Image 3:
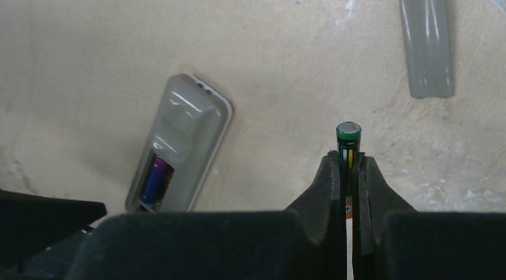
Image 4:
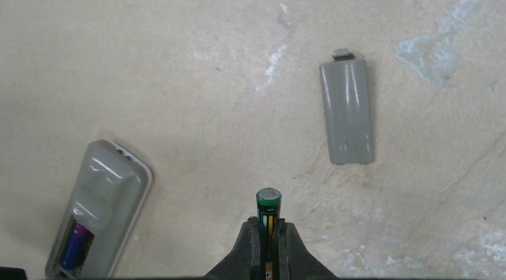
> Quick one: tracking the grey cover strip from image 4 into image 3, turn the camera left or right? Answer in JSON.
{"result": "right"}
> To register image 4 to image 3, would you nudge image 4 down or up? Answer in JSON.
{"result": "up"}
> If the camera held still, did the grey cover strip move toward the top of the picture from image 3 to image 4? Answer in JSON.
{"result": "no"}
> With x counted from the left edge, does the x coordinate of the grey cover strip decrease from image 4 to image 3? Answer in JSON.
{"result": "no"}
